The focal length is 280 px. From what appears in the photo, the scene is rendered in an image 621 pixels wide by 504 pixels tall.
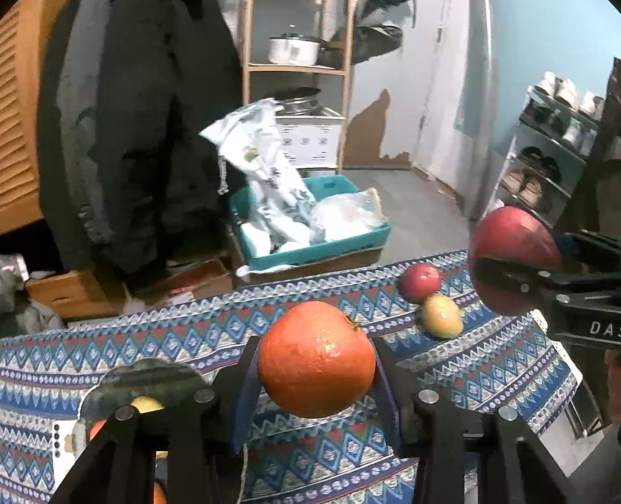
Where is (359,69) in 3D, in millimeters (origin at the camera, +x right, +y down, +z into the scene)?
(279, -1082, 1357)

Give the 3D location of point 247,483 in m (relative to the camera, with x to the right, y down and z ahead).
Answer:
(-0.072, 0.257, 0.223)

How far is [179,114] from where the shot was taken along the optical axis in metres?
0.47

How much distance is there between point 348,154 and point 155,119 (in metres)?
1.48

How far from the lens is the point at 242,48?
57.0 centimetres

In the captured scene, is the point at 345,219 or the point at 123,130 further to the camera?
the point at 345,219

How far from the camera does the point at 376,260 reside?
71.3cm

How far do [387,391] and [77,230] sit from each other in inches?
26.66

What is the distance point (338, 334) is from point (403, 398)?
31 millimetres

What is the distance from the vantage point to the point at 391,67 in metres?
1.38

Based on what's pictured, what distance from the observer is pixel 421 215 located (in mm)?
1448

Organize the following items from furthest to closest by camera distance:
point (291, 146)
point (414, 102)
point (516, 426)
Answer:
point (414, 102) > point (291, 146) > point (516, 426)

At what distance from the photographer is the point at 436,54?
135.5 centimetres

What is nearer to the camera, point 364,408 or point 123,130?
point 364,408

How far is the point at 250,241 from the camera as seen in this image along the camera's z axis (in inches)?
24.80

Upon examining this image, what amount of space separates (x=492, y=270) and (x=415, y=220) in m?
1.36

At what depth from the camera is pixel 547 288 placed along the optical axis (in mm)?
95

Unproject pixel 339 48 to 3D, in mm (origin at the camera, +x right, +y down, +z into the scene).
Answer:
(86, -626, 677)

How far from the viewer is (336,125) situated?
0.74m

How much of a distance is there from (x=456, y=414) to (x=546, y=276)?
0.296ft

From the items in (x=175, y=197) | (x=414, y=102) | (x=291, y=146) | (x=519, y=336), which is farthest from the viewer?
(x=414, y=102)

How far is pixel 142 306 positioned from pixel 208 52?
78.4 cm

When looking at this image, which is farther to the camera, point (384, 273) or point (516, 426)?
point (384, 273)
